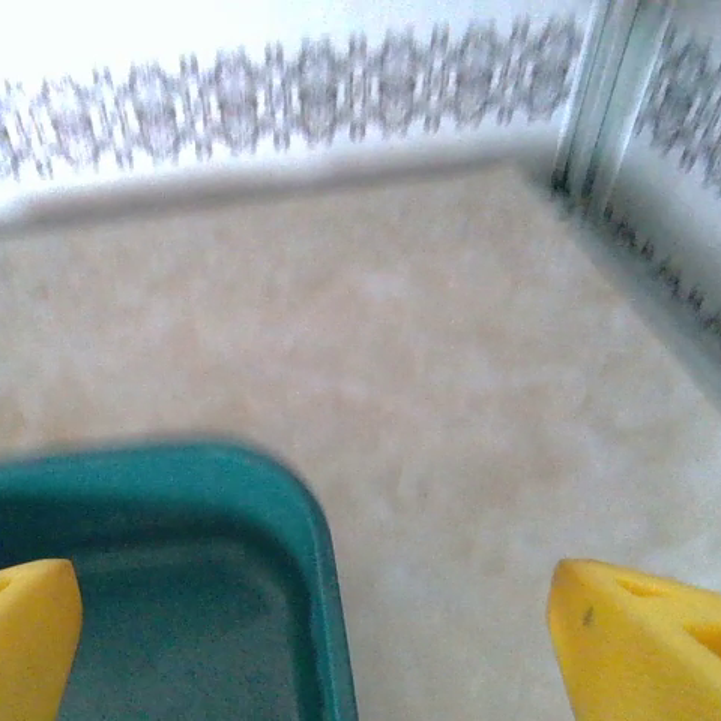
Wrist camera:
Q: Is the teal tray seen at (196,544) left of the claw?
[1] No
[2] Yes
A: [2] Yes
Q: Moving the gripper 20 cm ahead, are its fingertips carried past the teal tray seen at (196,544)?
[1] Yes
[2] No
A: [1] Yes
